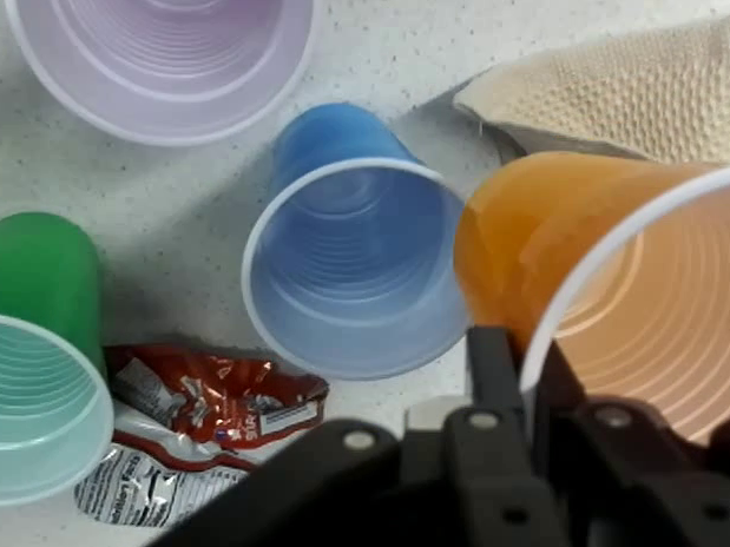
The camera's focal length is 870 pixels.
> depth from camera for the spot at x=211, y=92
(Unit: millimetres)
Around 298 mm.
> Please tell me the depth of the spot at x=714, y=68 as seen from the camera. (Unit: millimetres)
Around 372 mm.
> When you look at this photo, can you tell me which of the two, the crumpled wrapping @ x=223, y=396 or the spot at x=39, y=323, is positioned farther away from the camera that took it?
The crumpled wrapping @ x=223, y=396.
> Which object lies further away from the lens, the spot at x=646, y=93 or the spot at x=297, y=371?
The spot at x=297, y=371.
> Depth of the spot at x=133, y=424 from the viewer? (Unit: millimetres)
Around 417 mm.
